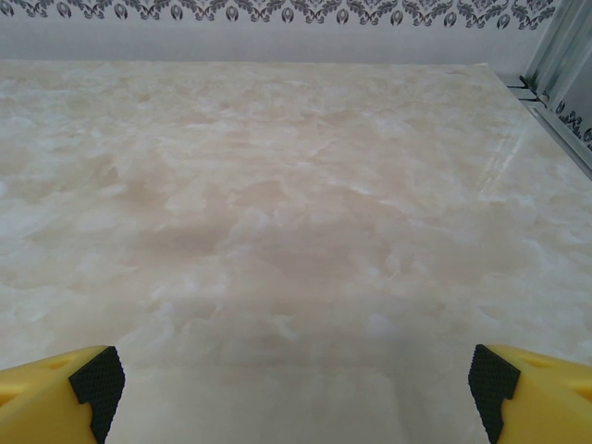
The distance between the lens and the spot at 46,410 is 67mm.
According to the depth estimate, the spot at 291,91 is 364mm from the camera.
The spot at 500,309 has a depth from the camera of 201mm.
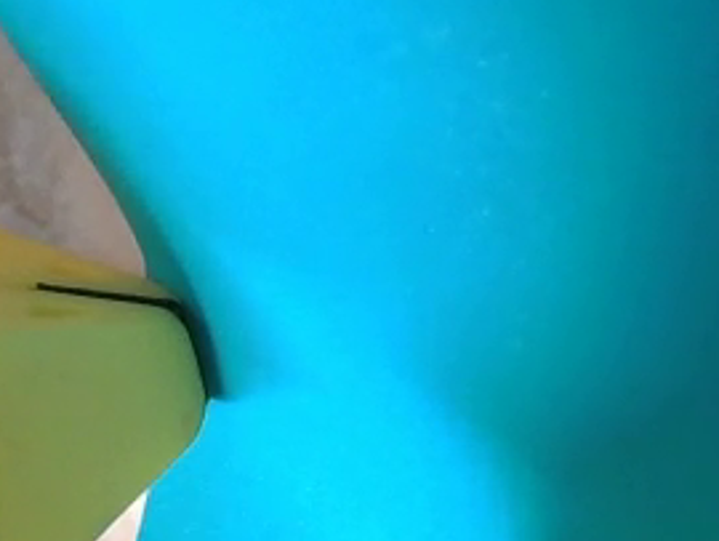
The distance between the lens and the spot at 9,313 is 112mm.
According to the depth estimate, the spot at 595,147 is 73mm from the camera.
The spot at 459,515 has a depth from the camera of 96mm.
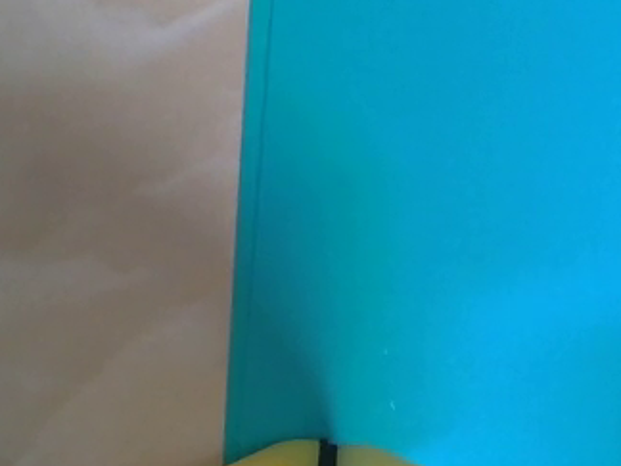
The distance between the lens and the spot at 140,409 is 81mm.
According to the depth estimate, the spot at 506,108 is 92mm from the camera.
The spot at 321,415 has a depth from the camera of 93mm.
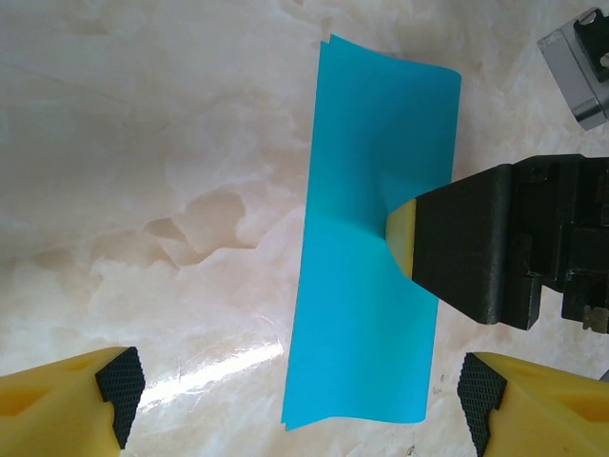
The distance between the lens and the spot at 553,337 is 381mm.
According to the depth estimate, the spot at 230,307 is 160mm from the camera.
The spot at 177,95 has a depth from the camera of 139mm.
